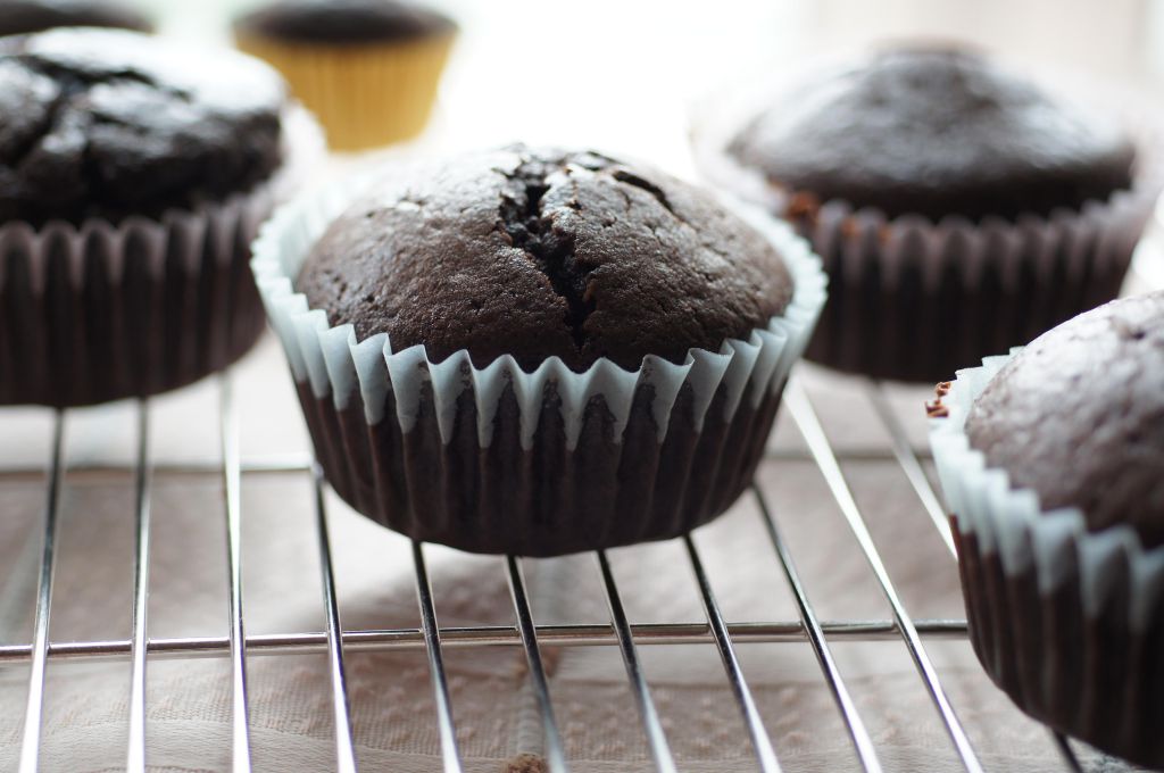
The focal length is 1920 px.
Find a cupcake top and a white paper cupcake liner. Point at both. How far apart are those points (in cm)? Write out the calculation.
Cupcake top: at (543, 260), depth ≈ 24.0 cm
White paper cupcake liner: at (526, 417), depth ≈ 23.3 cm
Offset in the image plane ≈ 1.9 cm
Depth offset = 24.0 - 23.3 = 0.7 cm
Straight-line distance = √(offset in the image plane² + depth offset²) = √(1.9² + 0.7²) = 2.0 cm
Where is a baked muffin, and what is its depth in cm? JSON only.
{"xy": [538, 346], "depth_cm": 23.3}
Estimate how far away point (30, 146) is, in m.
0.269
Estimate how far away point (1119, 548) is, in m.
0.198
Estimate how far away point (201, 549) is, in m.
0.273
